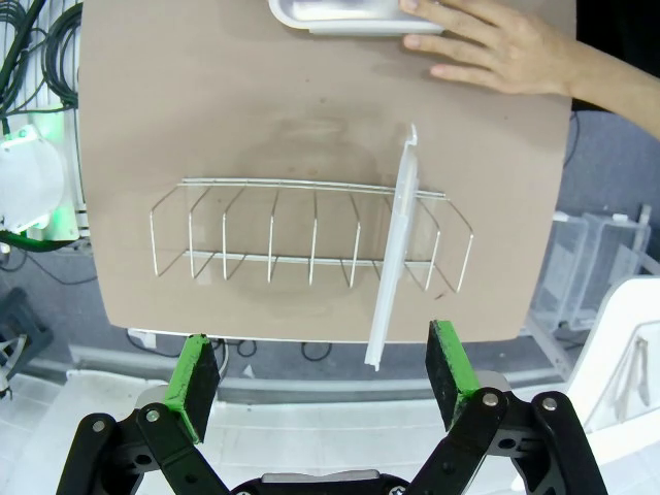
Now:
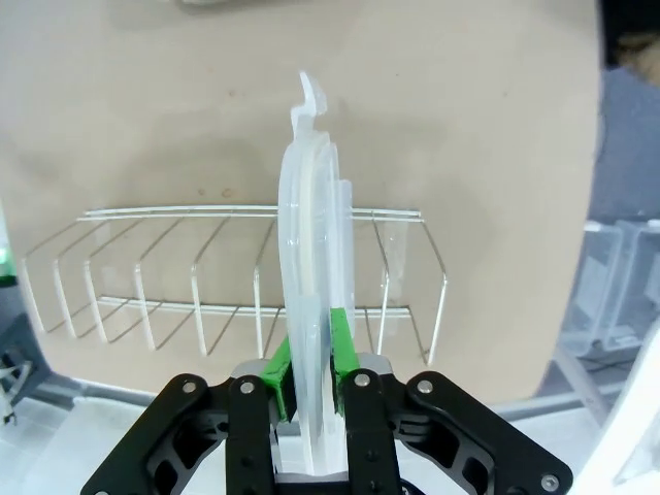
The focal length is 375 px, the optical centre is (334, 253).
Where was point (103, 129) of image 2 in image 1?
[208, 115]
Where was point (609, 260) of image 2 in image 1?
[576, 248]
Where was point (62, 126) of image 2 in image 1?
[164, 108]
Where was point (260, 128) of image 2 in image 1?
[341, 128]
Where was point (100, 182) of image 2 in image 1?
[201, 156]
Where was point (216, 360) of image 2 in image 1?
[284, 300]
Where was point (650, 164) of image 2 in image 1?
[617, 164]
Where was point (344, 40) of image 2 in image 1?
[404, 73]
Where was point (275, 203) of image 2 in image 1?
[347, 182]
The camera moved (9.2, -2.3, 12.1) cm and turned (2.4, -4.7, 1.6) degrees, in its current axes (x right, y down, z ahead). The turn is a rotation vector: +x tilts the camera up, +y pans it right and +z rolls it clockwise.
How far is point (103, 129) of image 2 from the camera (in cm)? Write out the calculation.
Match in image 1: (208, 115)
Lens distortion: too large to triangulate
Depth ≈ 27.3 cm
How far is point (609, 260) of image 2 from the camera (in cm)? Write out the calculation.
Match in image 1: (576, 248)
Lens distortion: too large to triangulate
Depth ≈ 121.3 cm
